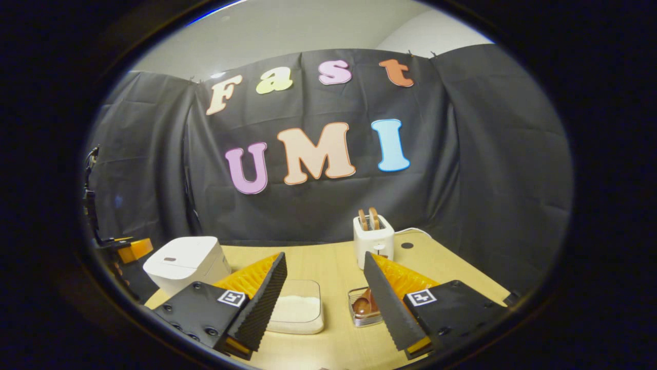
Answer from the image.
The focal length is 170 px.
Determine whether the spot at pixel column 323, row 195 or the spot at pixel column 256, row 283 is closer to the camera.
the spot at pixel column 256, row 283
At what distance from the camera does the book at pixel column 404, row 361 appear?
I can't answer that: there isn't a book in the photo.
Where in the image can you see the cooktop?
I can't see the cooktop here.
Does this frame include the table?
yes
What's the range from the camera to the spot at pixel column 274, row 237?
approx. 82 cm
Point to a white toaster.
column 373, row 239
